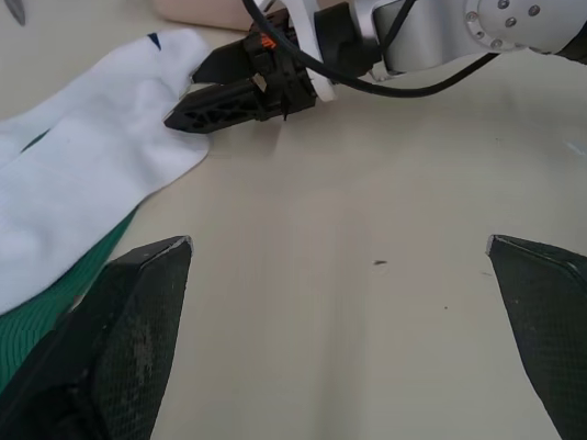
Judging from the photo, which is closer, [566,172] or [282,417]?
[282,417]

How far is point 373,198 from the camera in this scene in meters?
0.273

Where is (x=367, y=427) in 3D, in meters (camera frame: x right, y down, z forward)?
(0.033, 0.092, 0.195)

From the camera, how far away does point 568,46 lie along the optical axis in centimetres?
23.4

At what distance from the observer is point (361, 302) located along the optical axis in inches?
9.09

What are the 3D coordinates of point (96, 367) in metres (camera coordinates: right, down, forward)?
(-0.026, 0.019, 0.058)

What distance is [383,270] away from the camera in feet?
0.794

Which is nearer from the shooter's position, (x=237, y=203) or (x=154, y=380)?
(x=154, y=380)

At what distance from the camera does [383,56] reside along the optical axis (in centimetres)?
25.4

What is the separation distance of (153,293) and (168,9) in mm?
379

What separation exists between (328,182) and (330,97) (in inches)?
2.15

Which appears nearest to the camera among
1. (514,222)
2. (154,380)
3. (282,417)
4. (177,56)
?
(154,380)

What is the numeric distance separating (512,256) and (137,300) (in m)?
0.074

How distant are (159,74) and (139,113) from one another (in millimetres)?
51

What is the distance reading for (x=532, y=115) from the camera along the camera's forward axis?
0.321 m

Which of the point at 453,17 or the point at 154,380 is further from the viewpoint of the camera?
the point at 453,17

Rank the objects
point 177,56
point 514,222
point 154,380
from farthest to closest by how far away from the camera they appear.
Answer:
1. point 177,56
2. point 514,222
3. point 154,380

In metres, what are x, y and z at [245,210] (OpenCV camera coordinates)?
(-0.030, -0.006, 0.271)

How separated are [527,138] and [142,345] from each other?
31.4 centimetres

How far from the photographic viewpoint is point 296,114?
0.322 metres

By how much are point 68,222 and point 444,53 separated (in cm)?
24.0

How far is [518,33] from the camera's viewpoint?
0.229 metres

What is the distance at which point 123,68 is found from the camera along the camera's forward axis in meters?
0.350
